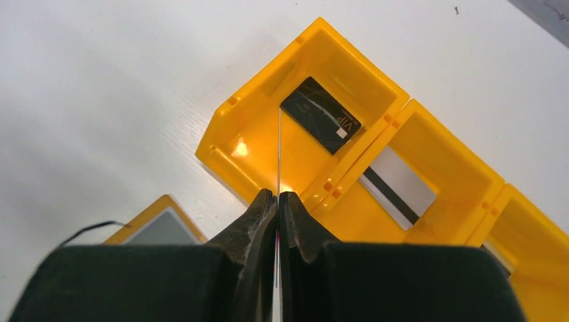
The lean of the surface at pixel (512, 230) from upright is 8°.
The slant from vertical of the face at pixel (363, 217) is 89°.
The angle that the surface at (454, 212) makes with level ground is 88°.
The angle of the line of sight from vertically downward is 13°.
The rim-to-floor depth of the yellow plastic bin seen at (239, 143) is 7.7 cm.
